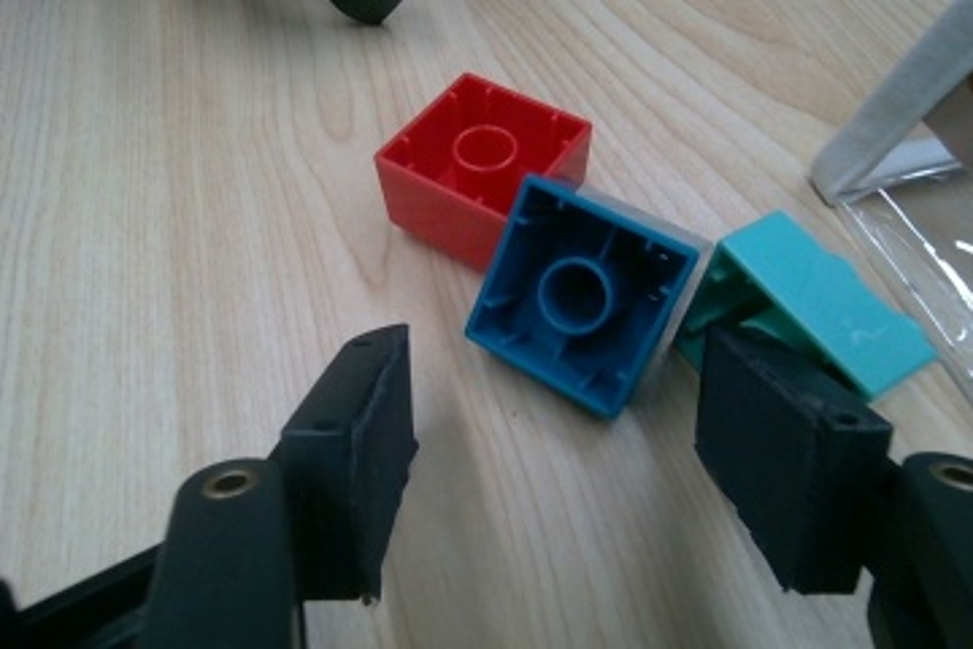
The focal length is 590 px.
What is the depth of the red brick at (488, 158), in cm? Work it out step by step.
Physical span ~ 3.9 cm
Opposite edges: (409, 232), (546, 105)
Span in the image = sqrt((546 - 409)**2 + (232 - 105)**2) = 187 px
Distance = focal length * physical span / span in the image = 590 * 3.9 / 187 = 12.3 cm
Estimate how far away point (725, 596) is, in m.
0.093
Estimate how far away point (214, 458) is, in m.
0.105
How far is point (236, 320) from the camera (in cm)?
12.1
